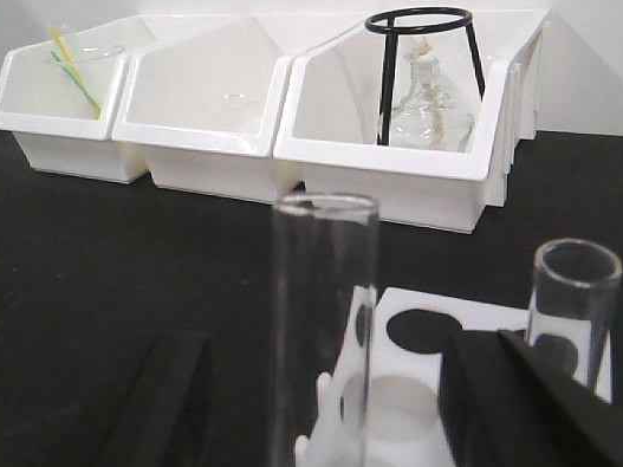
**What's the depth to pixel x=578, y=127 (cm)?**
54.1cm

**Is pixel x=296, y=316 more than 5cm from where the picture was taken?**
yes

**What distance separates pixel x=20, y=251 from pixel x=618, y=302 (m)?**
0.411m

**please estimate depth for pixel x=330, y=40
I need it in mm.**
480mm

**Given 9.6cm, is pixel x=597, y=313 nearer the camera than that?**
no

